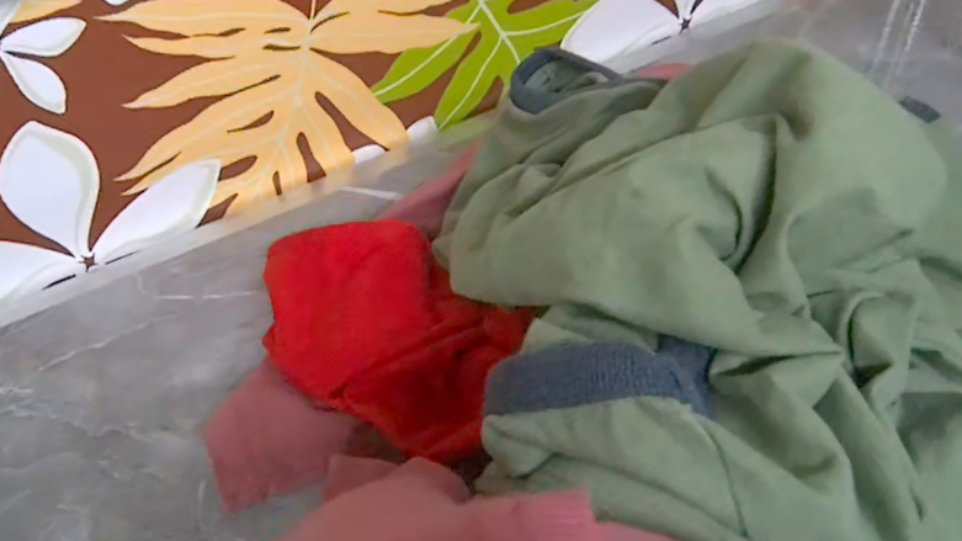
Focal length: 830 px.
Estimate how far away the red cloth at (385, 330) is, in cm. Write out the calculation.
Real size ≈ 9.5 cm
Opposite edges: (340, 411), (431, 250)
Size in the image = √((431 - 340)² + (411 - 250)²) = 185 px
Distance = focal length × real size / size in the image = 830 × 9.5 / 185 = 42.6 cm
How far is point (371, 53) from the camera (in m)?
0.59
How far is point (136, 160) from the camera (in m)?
0.57
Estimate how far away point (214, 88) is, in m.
0.56
